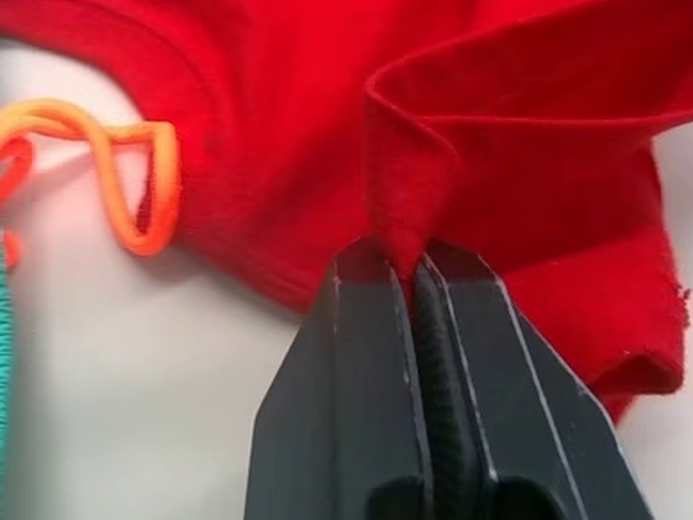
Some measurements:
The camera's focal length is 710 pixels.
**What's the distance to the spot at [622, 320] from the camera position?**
Maybe 10.5 cm.

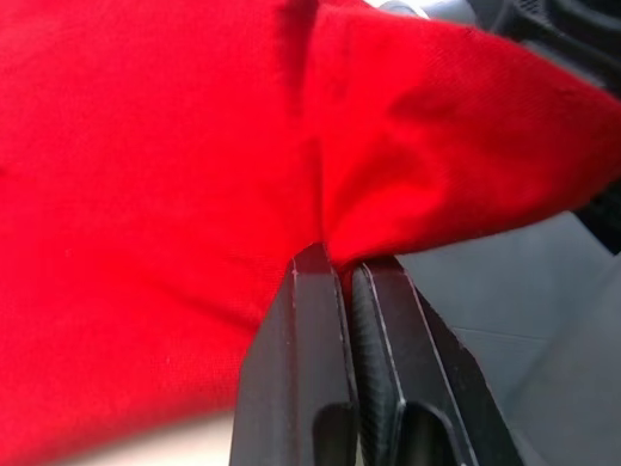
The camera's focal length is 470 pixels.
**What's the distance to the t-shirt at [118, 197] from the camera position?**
Maybe 11.3 cm.

